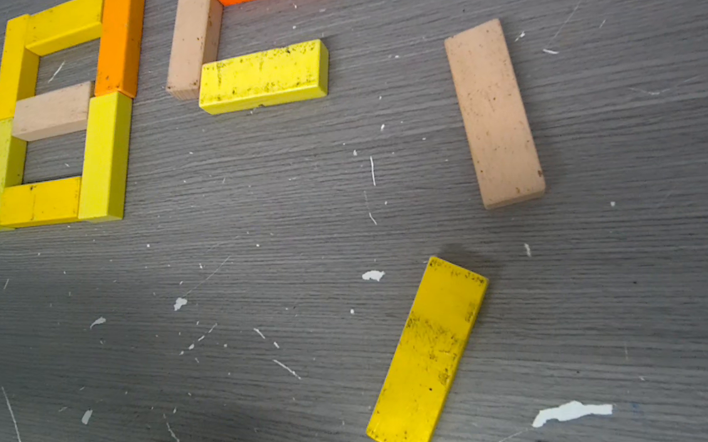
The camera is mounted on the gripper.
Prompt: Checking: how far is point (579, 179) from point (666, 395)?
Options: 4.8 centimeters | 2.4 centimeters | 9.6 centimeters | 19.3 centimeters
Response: 9.6 centimeters

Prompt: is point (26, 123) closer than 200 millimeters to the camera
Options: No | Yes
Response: No

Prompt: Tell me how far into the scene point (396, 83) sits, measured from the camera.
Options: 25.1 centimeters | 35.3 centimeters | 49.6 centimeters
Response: 25.1 centimeters

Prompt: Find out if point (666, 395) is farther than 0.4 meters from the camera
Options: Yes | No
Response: No

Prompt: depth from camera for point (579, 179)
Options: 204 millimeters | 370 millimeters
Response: 204 millimeters

